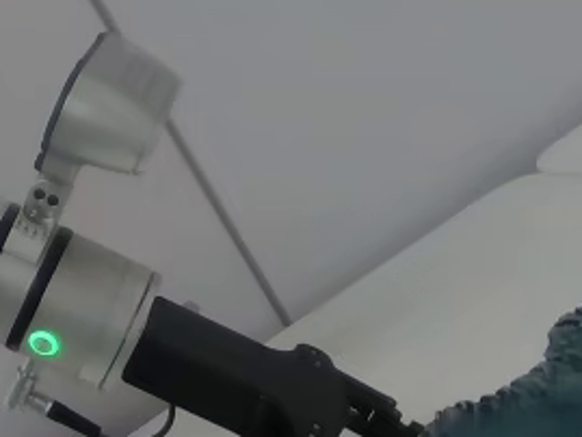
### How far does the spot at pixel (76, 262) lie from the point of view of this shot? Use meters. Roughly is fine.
0.50 meters.

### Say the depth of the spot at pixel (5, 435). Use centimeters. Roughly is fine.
I'd say 85 centimeters.

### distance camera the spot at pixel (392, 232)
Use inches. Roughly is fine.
It's 36 inches away.

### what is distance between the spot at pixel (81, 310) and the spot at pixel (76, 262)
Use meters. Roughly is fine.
roughly 0.02 meters

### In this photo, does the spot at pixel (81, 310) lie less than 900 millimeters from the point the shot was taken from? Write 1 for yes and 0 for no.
1

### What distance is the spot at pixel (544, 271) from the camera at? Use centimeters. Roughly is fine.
76 centimeters or so.

